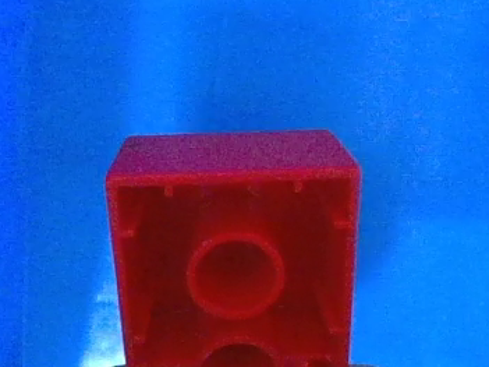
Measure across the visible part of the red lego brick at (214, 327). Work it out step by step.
Physical size ≈ 3.1 cm
Edges: (123, 327), (348, 327)
Size in pixels = 348 - 123 = 225 px
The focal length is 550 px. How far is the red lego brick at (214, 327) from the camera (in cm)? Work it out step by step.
Depth = focal length · physical size / size in pixels = 550 · 3.1 / 225 = 7.6 cm
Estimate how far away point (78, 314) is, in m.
0.135
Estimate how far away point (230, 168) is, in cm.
7.3
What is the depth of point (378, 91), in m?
0.115
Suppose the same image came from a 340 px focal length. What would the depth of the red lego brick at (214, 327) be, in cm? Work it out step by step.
Depth = focal length · physical size / size in pixels = 340 · 3.1 / 225 = 4.7 cm
